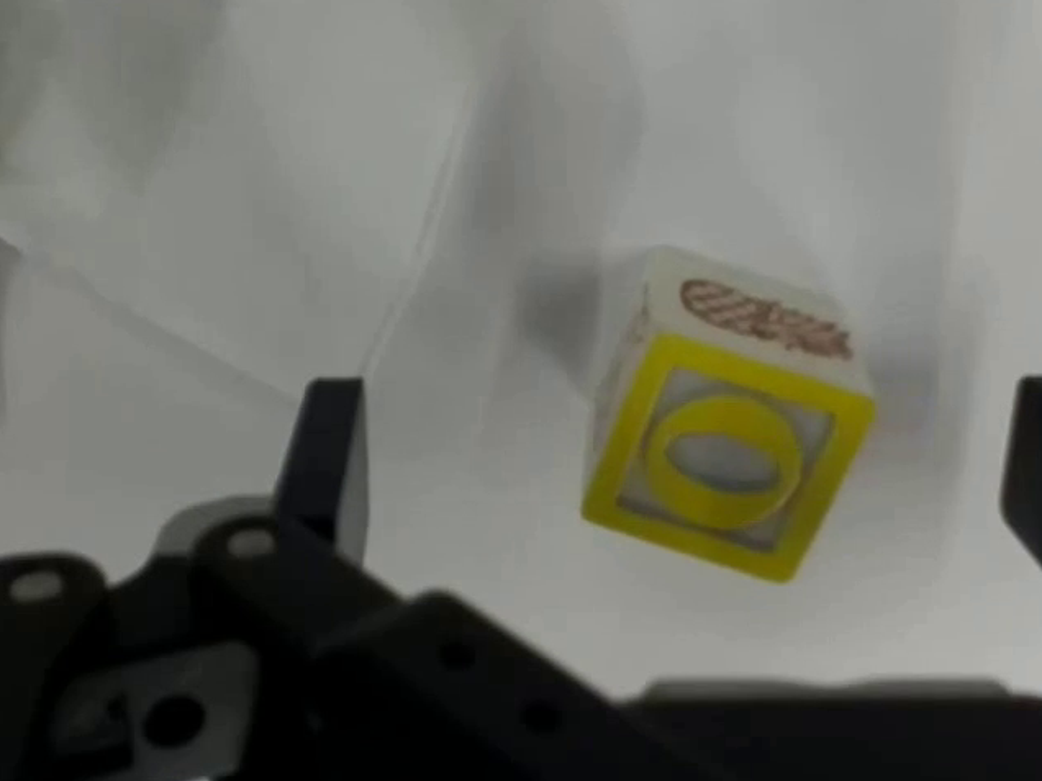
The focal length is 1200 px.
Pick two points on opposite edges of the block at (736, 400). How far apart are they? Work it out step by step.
Real size ≈ 4.1 cm
Opposite edges: (686, 552), (776, 282)
Size in pixels = √((776 - 686)² + (552 - 282)²) = 285 px
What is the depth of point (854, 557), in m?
0.194
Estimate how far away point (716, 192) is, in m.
0.173
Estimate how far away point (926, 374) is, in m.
0.180
